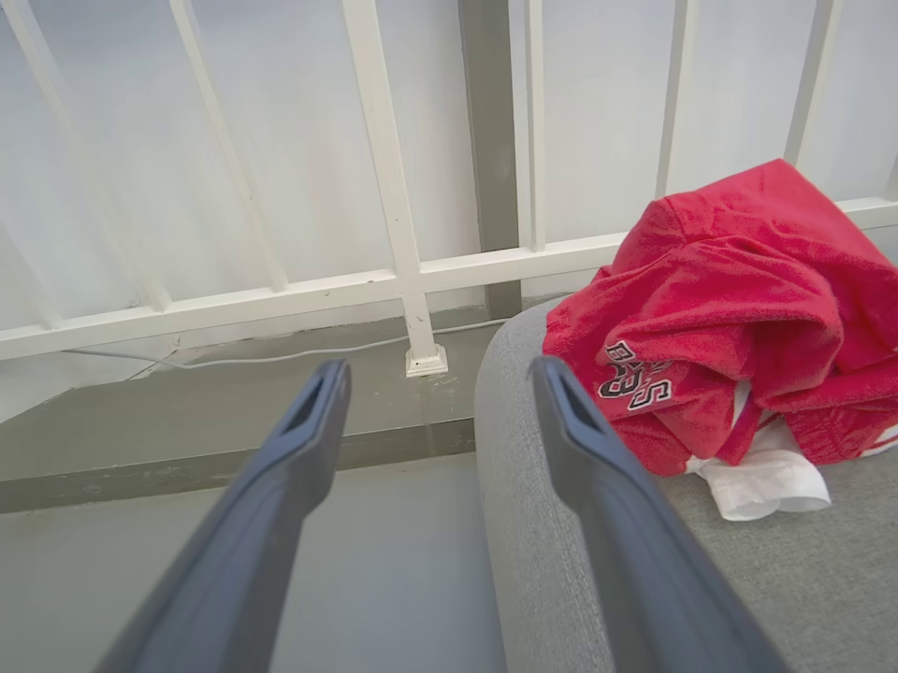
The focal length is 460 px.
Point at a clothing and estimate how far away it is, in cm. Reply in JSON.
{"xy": [747, 293], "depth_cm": 17.9}
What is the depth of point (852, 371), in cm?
18.6
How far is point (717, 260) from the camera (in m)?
0.185
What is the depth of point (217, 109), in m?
0.579
